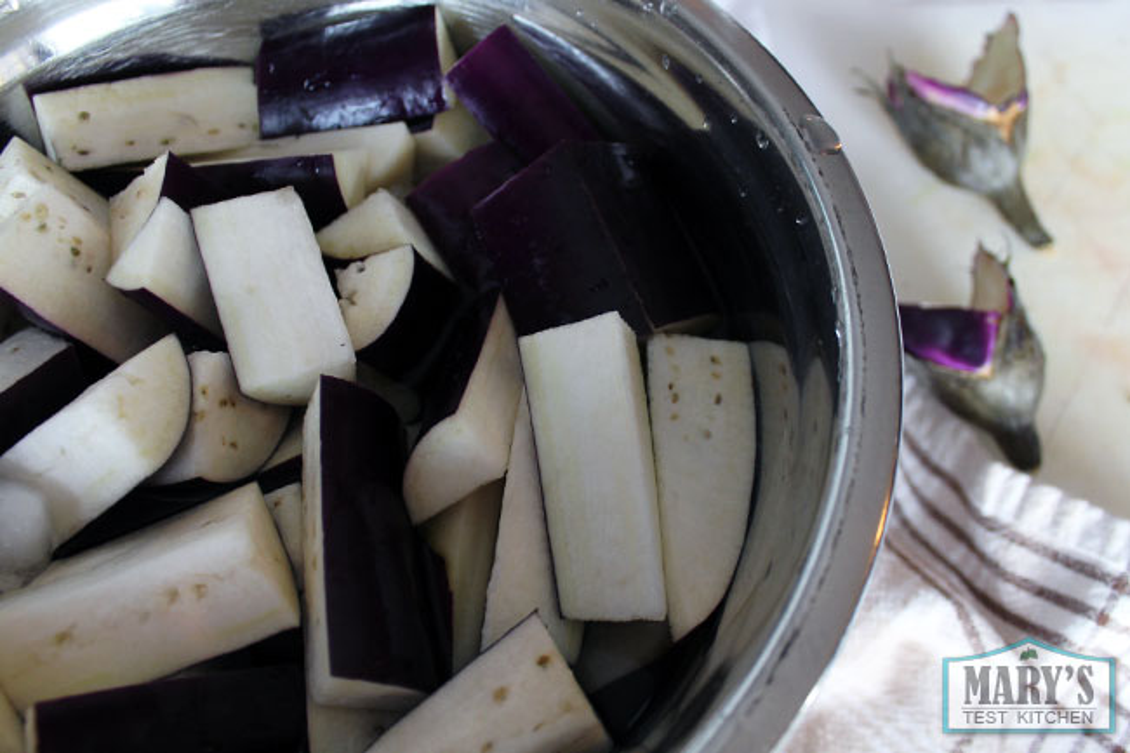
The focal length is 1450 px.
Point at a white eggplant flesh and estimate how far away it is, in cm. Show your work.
Location: (595, 468)
Opposite edges: (578, 322), (619, 621)
Apparent size = √((619 - 578)² + (621 - 322)²) = 302 px
Actual size ≈ 6.6 cm
Depth = focal length × actual size / apparent size = 1450 × 6.6 / 302 = 31.7 cm
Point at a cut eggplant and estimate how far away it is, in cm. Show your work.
Location: (365, 562)
Opposite edges: (341, 381), (386, 708)
Apparent size = √((386 - 341)² + (708 - 381)²) = 330 px
Actual size ≈ 6.9 cm
Depth = focal length × actual size / apparent size = 1450 × 6.9 / 330 = 30.3 cm
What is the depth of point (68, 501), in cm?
31.2
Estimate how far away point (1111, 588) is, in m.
0.370
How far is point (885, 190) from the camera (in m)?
0.463
